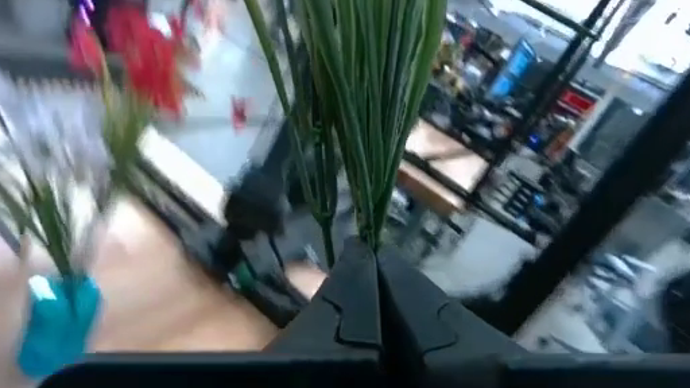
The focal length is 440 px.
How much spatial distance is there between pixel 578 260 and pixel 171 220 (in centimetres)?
58.7

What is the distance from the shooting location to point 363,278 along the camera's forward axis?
0.083 meters

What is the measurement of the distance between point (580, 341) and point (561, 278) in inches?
119.74

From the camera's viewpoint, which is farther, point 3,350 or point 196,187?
point 196,187

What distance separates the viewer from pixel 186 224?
72.2 centimetres

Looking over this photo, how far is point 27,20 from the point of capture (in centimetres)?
323.9

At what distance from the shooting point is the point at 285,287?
2.252ft

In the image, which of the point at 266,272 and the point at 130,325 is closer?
the point at 130,325

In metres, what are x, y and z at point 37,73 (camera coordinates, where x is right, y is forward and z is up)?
(-1.959, 2.697, 0.766)

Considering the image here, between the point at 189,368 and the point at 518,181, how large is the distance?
2253 mm

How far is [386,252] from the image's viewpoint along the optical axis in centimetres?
9.8

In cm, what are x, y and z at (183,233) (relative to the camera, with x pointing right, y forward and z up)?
(-25.7, 68.8, -6.3)

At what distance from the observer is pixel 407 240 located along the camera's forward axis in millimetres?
1602

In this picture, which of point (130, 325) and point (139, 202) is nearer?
point (130, 325)

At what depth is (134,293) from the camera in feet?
1.847

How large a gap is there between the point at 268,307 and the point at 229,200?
0.553ft

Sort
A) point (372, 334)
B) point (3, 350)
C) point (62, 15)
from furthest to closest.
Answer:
point (62, 15), point (3, 350), point (372, 334)

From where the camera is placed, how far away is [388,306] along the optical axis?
0.081 metres

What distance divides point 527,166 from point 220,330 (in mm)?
1908

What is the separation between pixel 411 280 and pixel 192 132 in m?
3.192

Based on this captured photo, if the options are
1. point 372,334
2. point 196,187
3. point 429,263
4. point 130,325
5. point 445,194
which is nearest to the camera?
point 372,334

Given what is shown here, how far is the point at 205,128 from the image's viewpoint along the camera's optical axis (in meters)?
3.197

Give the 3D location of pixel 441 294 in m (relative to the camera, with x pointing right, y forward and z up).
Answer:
(0.017, 0.077, -0.018)
